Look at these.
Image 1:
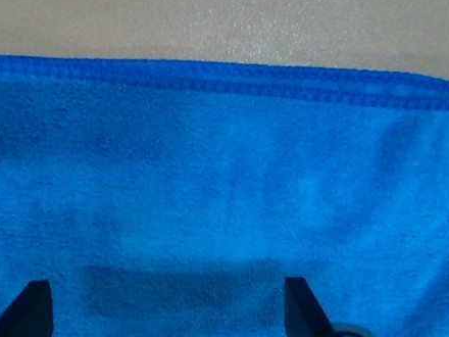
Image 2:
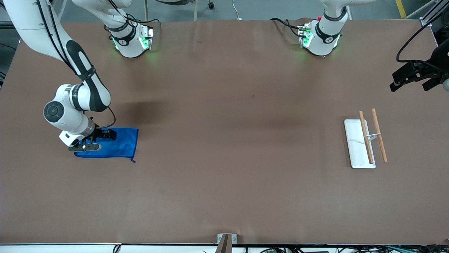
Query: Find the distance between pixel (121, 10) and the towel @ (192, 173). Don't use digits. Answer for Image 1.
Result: Seven centimetres.
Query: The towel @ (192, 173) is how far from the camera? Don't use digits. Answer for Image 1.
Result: Fifteen centimetres.
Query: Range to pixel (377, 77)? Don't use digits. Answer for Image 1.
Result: Fifteen centimetres.
